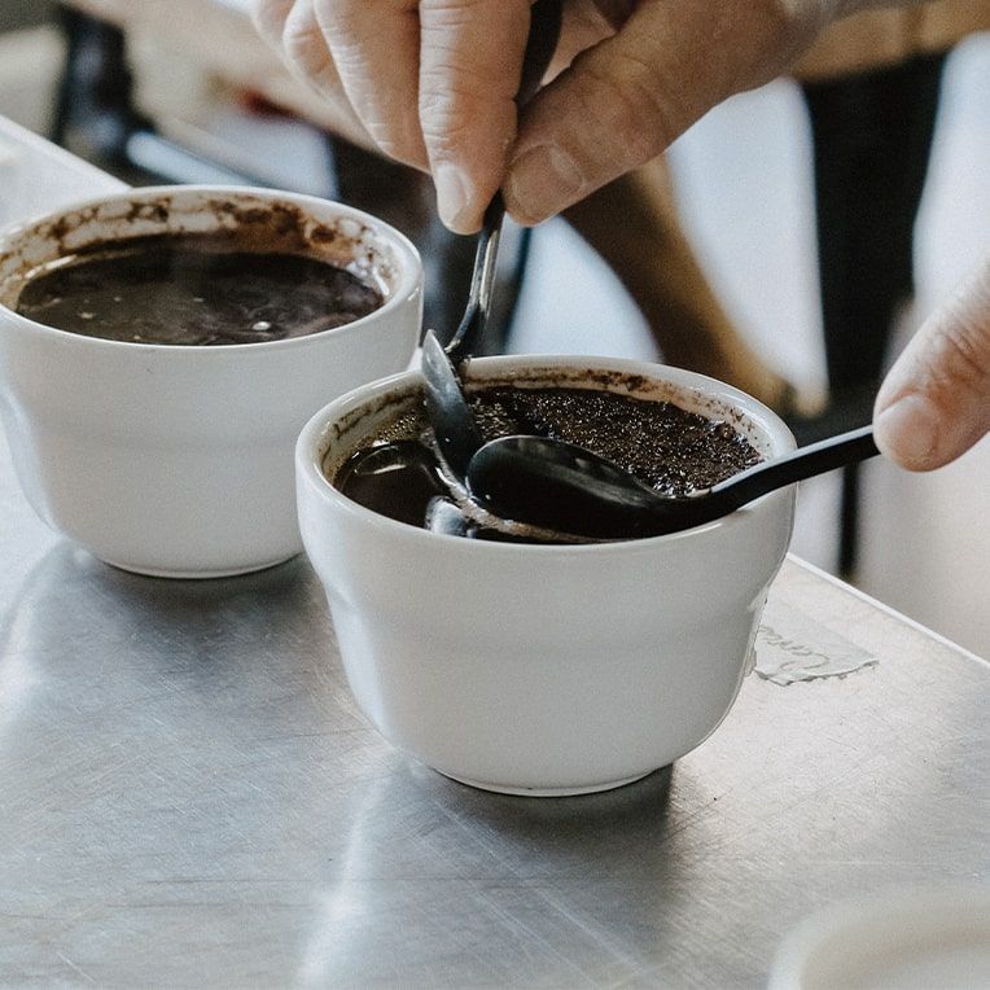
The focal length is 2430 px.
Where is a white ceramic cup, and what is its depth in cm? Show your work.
Location: (541, 609)
Edges: (327, 594), (758, 621)
Apparent size = sqrt((758 - 327)^2 + (621 - 594)^2) = 432 px
True size: about 8.5 cm
Distance = focal length * true size / apparent size = 2430 * 8.5 / 432 = 47.8 cm
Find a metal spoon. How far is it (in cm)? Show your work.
Location: (618, 493)
Edges: (471, 493), (875, 450)
Apparent size = sqrt((875 - 471)^2 + (493 - 450)^2) = 406 px
True size: about 8.0 cm
Distance = focal length * true size / apparent size = 2430 * 8.0 / 406 = 47.9 cm
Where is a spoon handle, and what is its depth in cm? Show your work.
Location: (797, 467)
Edges: (699, 493), (872, 438)
Apparent size = sqrt((872 - 699)^2 + (493 - 438)^2) = 182 px
True size: about 3.5 cm
Distance = focal length * true size / apparent size = 2430 * 3.5 / 182 = 46.7 cm
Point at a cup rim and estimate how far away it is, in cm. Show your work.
Location: (529, 362)
Edges: (296, 467), (793, 439)
Apparent size = sqrt((793 - 296)^2 + (467 - 439)^2) = 498 px
True size: about 10.4 cm
Distance = focal length * true size / apparent size = 2430 * 10.4 / 498 = 50.7 cm
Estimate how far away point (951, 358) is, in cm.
46.9
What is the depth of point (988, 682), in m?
0.549
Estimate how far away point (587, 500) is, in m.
0.477
